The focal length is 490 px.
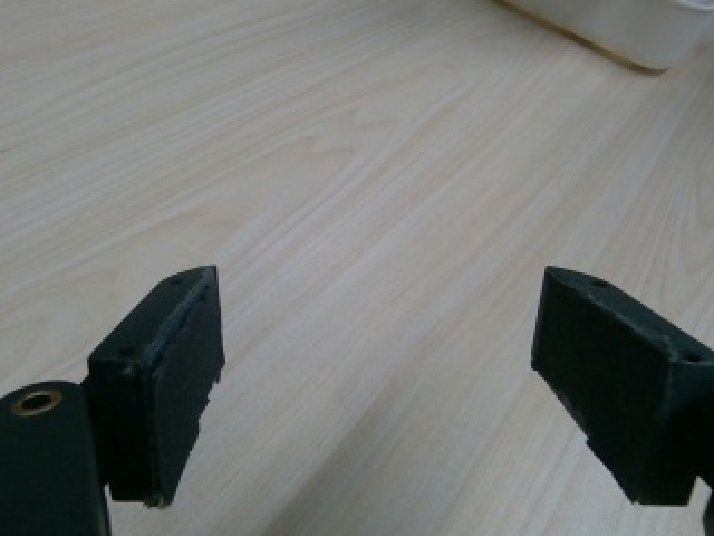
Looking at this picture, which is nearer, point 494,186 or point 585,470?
point 585,470

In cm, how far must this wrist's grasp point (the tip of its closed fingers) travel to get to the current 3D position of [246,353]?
7.9

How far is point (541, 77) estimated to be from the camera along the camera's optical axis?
1.117 ft

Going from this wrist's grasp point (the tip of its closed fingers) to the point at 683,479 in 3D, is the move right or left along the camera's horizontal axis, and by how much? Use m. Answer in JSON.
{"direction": "right", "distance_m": 0.043}

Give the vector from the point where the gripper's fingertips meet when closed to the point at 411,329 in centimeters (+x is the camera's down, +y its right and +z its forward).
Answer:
(1.7, 1.7, 7.9)

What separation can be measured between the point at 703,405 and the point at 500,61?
0.326m

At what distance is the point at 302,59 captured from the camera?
0.305 m

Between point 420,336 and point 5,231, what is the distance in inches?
6.78

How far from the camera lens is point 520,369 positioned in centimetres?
19.0

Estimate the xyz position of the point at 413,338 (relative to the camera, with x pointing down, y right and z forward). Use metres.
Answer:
(0.027, 0.022, 0.191)

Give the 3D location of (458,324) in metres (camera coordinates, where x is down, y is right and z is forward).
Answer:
(0.023, 0.041, 0.198)

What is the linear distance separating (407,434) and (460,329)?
5.1 cm

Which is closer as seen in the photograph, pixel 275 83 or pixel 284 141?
pixel 284 141

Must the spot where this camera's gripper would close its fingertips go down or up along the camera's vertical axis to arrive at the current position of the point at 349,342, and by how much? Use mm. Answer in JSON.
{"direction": "down", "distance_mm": 21}

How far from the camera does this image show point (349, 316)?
0.192 metres

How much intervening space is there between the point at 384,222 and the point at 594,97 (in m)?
0.206

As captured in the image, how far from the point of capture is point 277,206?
22.2cm

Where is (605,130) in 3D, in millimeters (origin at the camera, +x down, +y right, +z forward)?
(-86, 156, 310)

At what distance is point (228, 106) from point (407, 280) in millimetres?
142

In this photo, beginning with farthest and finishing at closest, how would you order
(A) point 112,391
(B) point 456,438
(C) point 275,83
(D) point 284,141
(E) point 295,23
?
(E) point 295,23 → (C) point 275,83 → (D) point 284,141 → (B) point 456,438 → (A) point 112,391

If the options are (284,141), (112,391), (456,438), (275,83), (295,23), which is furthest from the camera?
(295,23)

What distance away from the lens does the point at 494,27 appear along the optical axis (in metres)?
0.378

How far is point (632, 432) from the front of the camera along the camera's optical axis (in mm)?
75

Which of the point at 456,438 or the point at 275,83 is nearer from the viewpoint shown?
the point at 456,438

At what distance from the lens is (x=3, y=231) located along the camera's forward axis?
0.619 ft

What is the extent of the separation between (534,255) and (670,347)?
6.49 inches

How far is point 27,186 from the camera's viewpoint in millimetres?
205
